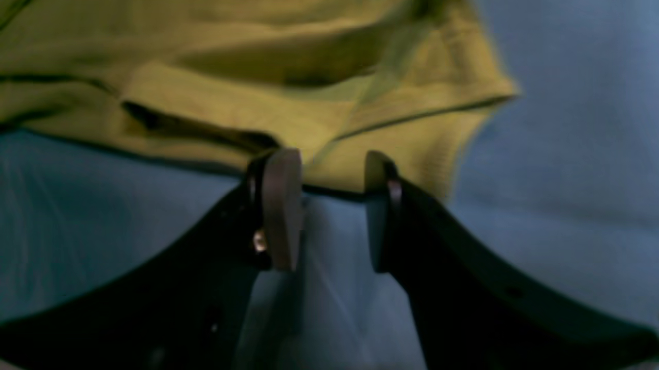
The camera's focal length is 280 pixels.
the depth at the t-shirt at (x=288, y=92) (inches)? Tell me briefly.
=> Measured from the camera, the t-shirt at (x=288, y=92) is 6.1 inches away.
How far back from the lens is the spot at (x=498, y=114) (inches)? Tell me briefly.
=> The range from the camera to the spot at (x=498, y=114) is 5.7 inches.
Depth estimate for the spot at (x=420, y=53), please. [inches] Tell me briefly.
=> In this image, the depth of the spot at (x=420, y=53) is roughly 5.6 inches.
